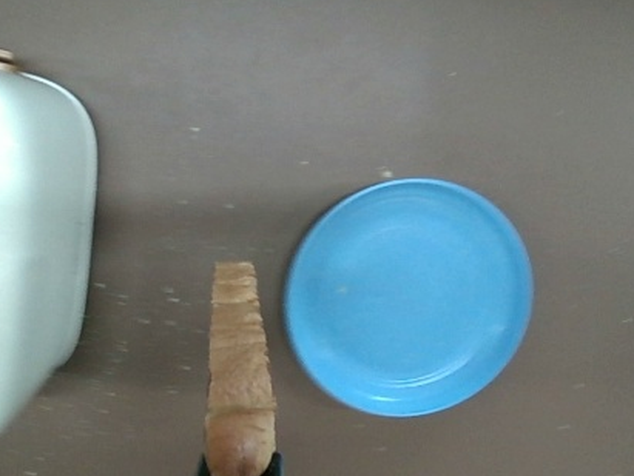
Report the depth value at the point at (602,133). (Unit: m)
0.507 m
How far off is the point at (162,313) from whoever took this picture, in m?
0.478 m
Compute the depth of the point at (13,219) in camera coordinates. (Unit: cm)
29.8 cm
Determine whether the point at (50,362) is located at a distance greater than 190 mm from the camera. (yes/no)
yes
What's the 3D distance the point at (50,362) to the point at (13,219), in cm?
13.6 cm
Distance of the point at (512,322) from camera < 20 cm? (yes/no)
no
